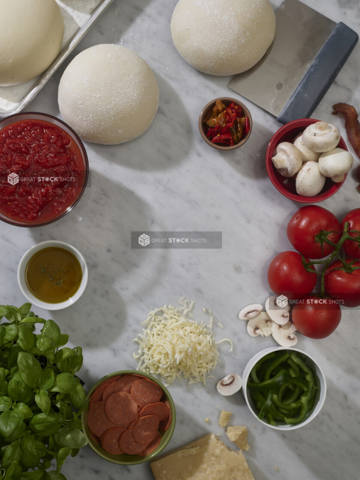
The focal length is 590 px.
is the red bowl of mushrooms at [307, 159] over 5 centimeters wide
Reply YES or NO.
YES
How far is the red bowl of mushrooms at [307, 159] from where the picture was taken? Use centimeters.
78.3 centimeters or so.
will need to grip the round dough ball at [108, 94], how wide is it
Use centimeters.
About 12.8 centimeters across.
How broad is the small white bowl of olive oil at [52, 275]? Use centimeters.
Somewhere near 9.2 centimeters.
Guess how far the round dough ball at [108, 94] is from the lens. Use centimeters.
74.9 centimeters, roughly.
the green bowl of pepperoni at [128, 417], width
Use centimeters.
Somewhere near 11.9 centimeters.
